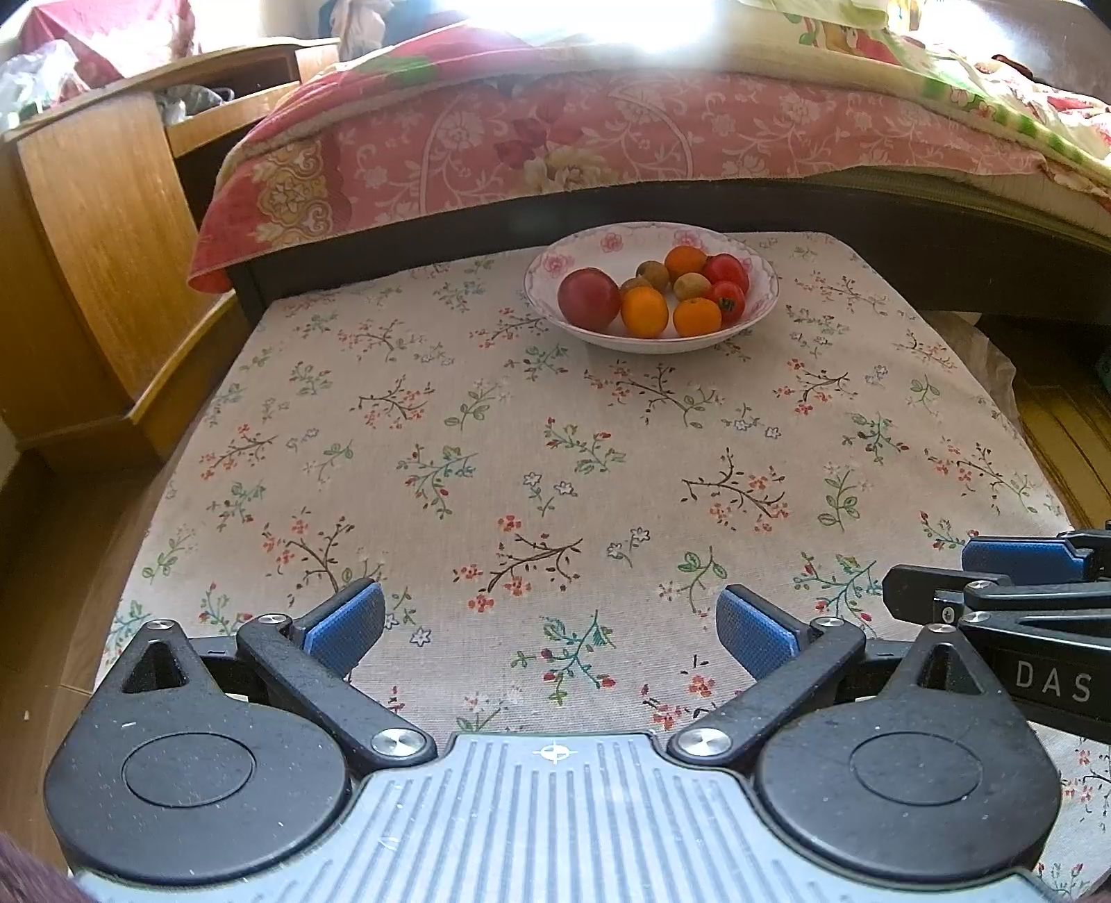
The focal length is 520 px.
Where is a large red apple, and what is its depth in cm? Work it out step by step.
Pixel: (589, 299)
Opposite edges: (561, 281), (614, 317)
Apparent size = √((614 − 561)² + (317 − 281)²) = 64 px
Physical size ≈ 4.2 cm
Depth = focal length × physical size ÷ apparent size = 520 × 4.2 ÷ 64 = 34.1 cm
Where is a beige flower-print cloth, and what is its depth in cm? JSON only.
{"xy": [556, 445], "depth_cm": 29.0}
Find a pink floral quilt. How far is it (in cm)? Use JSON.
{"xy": [556, 139], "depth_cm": 39.8}
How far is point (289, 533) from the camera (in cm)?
26.2
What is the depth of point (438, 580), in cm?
23.8
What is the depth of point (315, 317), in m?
0.424
